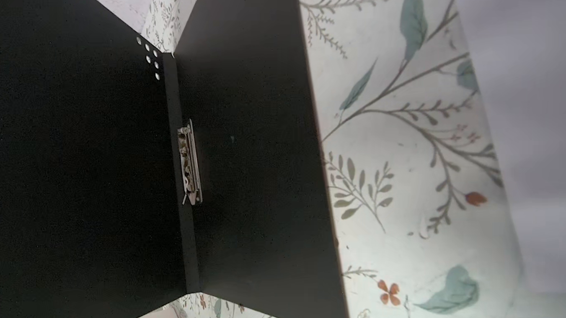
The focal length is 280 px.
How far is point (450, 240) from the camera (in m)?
0.112
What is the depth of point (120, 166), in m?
0.274
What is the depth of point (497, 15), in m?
0.095
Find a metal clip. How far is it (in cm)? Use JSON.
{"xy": [187, 149], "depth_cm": 35.1}
